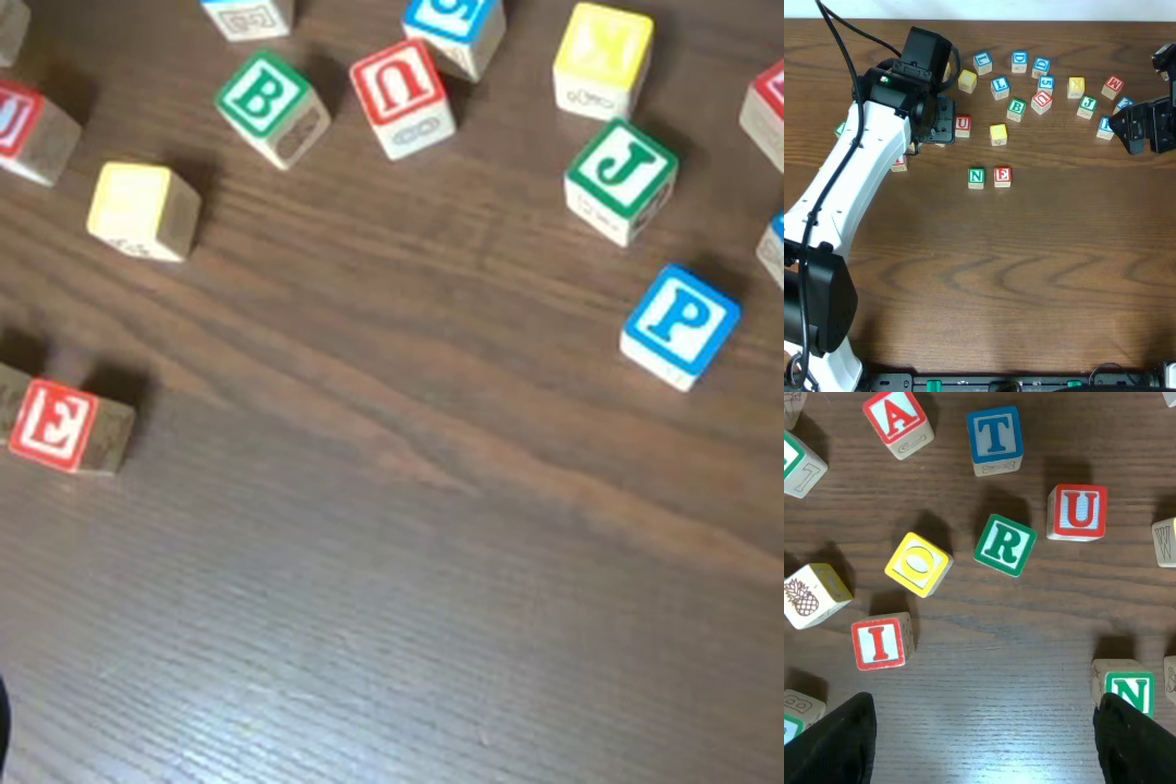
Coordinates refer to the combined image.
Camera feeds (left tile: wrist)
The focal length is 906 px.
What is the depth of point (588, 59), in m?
0.334
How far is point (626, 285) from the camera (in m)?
0.345
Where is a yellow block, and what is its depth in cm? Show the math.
Location: (604, 51)
Edges: (586, 118), (613, 8)
Span in pixels = sqrt((613 - 586)^2 + (118 - 8)^2) = 113 px
Actual span ≈ 4.1 cm
Depth = focal length * actual span / span in pixels = 906 * 4.1 / 113 = 32.9 cm
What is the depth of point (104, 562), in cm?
35.8
